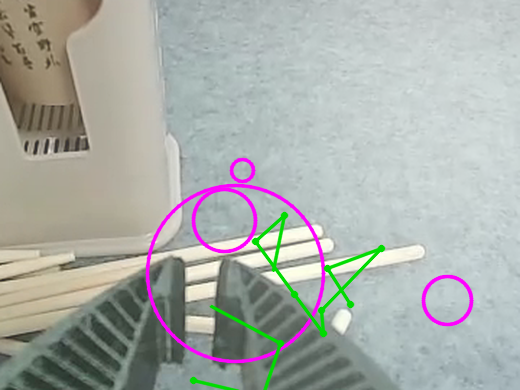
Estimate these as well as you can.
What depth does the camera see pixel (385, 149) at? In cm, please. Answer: 30.0 cm
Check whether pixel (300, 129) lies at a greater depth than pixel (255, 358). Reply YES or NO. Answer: YES
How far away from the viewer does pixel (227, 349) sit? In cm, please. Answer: 11.2 cm
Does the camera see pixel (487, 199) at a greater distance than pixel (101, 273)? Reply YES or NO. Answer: YES
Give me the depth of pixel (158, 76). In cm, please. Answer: 21.5 cm
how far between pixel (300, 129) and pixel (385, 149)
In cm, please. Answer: 4.0 cm
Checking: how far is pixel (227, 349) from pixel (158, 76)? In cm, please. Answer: 12.5 cm
